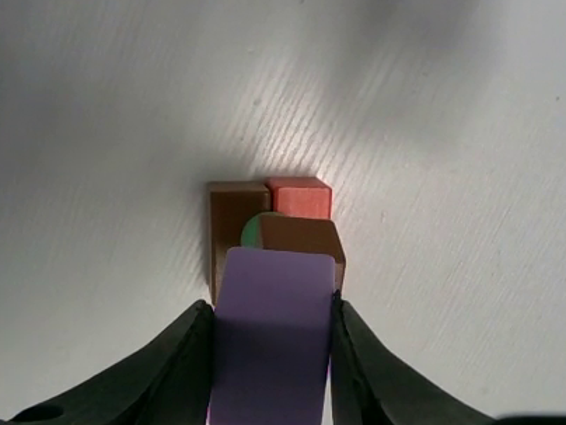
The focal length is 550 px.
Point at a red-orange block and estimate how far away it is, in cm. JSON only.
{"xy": [300, 199], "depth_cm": 27.5}
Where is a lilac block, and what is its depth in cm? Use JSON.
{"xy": [273, 342], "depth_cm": 13.8}
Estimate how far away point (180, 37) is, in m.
0.269
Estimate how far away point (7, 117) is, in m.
0.263
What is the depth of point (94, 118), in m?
0.271
